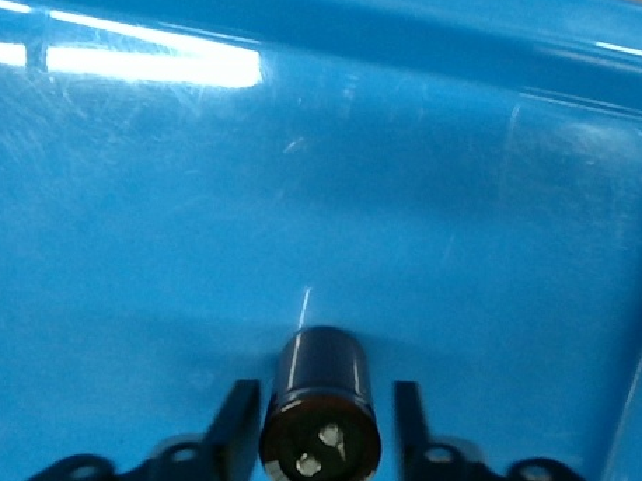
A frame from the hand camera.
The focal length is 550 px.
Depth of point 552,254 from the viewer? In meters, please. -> 0.169m
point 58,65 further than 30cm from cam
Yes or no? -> No
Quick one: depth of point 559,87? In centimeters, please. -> 15.1cm
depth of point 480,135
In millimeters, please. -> 161mm
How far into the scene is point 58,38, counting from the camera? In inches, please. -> 6.2in
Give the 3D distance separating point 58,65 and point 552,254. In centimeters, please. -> 16.0cm
